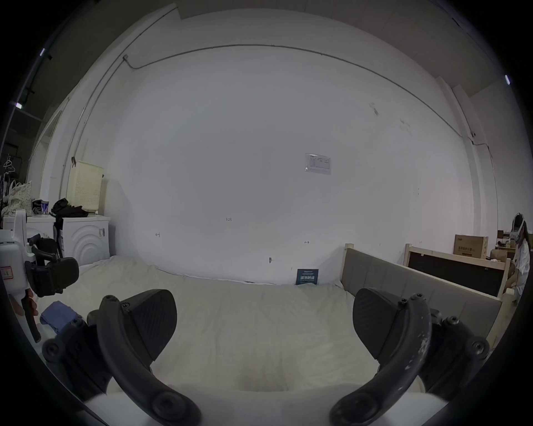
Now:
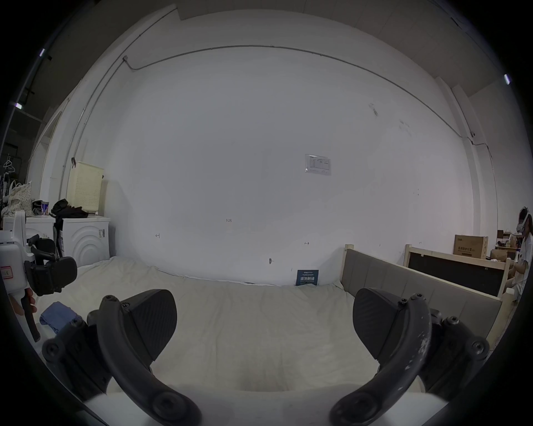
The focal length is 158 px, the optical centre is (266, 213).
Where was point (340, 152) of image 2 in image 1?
[340, 151]
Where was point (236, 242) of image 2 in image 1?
[236, 241]
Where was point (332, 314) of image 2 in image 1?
[332, 314]
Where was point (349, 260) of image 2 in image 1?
[349, 259]
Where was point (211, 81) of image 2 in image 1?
[211, 80]
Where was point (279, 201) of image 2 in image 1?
[279, 200]
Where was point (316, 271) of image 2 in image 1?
[316, 270]
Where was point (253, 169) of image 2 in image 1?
[253, 168]
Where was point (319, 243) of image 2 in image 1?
[319, 242]
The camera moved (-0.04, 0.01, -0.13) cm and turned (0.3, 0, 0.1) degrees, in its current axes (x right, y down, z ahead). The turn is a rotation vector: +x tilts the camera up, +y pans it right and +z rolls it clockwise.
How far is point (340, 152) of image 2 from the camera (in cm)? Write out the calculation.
Same point in image 1: (340, 151)
Lens distortion: too large to triangulate
Depth: about 123.3 cm
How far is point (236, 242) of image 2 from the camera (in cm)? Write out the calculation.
Same point in image 1: (236, 241)
Lens distortion: small
Corrected for the turn = (236, 241) rotated by (-0.3, 0, -0.1) degrees = (236, 242)
Parallax in x = 236 - 236 = 0 px, too small to triangulate
Depth: about 117.7 cm
